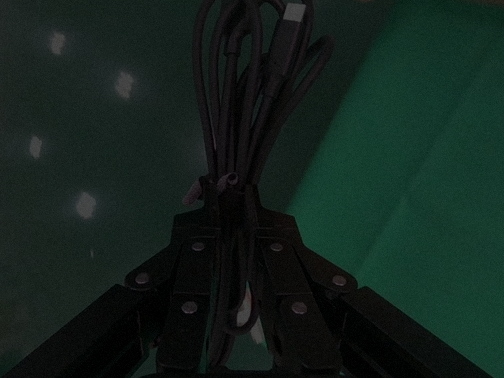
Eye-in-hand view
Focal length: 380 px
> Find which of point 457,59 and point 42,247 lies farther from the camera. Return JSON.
{"result": "point 42,247"}
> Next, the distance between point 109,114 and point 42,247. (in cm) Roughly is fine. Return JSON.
{"result_cm": 46}
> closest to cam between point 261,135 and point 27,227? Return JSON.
{"result": "point 261,135"}
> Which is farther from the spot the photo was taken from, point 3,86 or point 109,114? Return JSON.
{"result": "point 3,86"}
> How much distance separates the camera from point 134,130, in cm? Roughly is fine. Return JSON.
{"result_cm": 69}
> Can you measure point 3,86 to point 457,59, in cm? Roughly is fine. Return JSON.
{"result_cm": 107}
